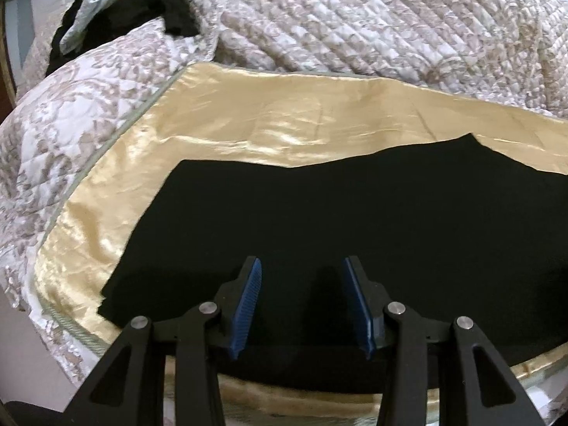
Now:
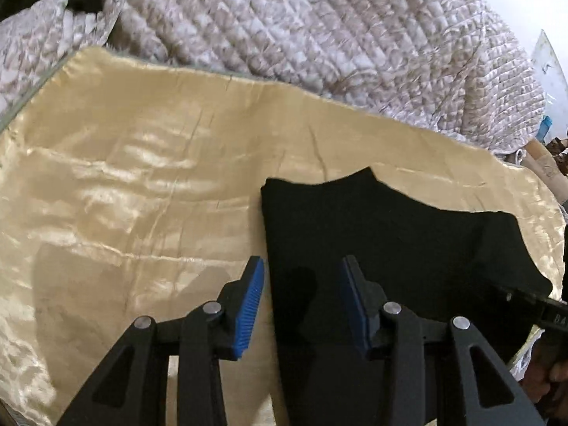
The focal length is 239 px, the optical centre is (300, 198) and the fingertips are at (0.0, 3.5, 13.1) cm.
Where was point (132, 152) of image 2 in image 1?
[271, 135]
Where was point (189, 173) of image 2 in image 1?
[324, 147]
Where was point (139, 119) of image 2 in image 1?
[270, 111]
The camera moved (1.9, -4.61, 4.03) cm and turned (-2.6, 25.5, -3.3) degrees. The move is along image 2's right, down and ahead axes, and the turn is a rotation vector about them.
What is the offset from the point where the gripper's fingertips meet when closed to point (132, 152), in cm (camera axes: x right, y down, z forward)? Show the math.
In image 1: (271, 135)
Lens distortion: too large to triangulate
Depth by eye ≈ 18.3 cm
Right of the camera ≈ -15.9 cm
Down from the camera ≈ -4.4 cm
From the fingertips = (right, down, depth) - fingertips = (-15.9, -4.4, 18.3) - (0.0, 3.5, 13.1) = (-15.9, -7.9, 5.2) cm
Between the fingers? no
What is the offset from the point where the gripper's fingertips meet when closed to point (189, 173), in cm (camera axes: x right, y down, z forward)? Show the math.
In image 1: (324, 147)
Lens distortion: small
Corrected for the turn = (324, 147) rotated by (2.6, -25.5, 3.3) degrees = (217, 131)
Shift in y = 131 - 173 = -42 px
Pixels from centre = 131 - 198 = -67 px
Depth = (focal length × move down - pixels from centre × move ahead) / shift = (239 × (-4.61) - (-67) × 4.03) / (-42) = (-1101.79 - (-270.01)) / (-42) = -831.78 / (-42) = 19.8 cm
Right of the camera ≈ -10.0 cm
Down from the camera ≈ -2.3 cm
From the fingertips = (right, down, depth) - fingertips = (-10.0, -2.3, 19.8) - (0.0, 3.5, 13.1) = (-10.0, -5.8, 6.7) cm
Between the fingers? no
